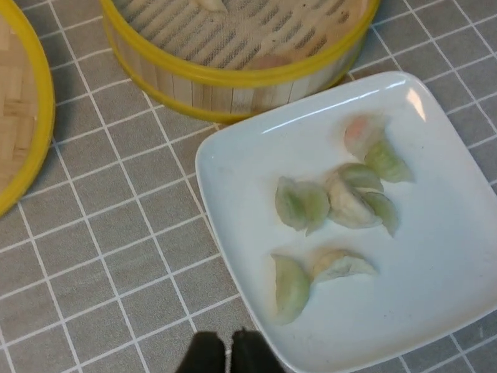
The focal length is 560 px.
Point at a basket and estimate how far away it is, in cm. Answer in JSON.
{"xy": [221, 95], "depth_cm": 48.0}
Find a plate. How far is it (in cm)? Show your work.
Position in the image: (454, 263)
Endpoints: (301, 100), (419, 346)
Span in pixels = √((419 − 301)² + (346 − 100)²) = 273 px
True span ≈ 23.3 cm
Distance = focal length × true span ÷ span in pixels = 560 × 23.3 ÷ 273 = 47.8 cm
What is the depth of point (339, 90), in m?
0.511
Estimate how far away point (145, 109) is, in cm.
52.5
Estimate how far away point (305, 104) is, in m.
0.507
